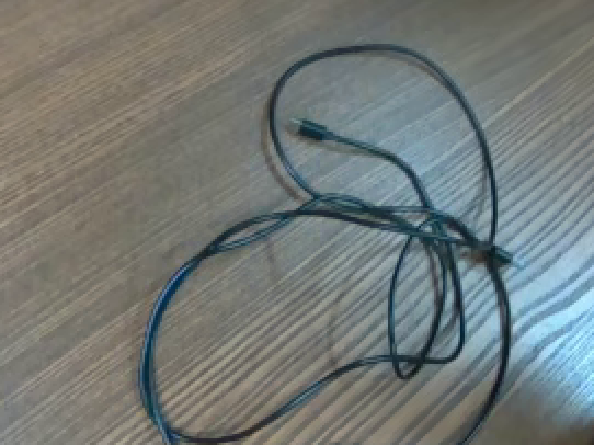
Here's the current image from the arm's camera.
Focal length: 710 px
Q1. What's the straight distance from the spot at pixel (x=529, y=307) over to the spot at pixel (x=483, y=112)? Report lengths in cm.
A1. Roughly 13.7 cm

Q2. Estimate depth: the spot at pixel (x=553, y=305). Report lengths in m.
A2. Roughly 0.476 m

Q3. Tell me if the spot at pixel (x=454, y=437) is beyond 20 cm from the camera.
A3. Yes

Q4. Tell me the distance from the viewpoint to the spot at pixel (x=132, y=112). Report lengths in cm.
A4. Roughly 41.1 cm

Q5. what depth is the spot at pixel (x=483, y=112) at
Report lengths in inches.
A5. Roughly 19.3 in

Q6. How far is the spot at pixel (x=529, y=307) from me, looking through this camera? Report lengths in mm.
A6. Roughly 469 mm

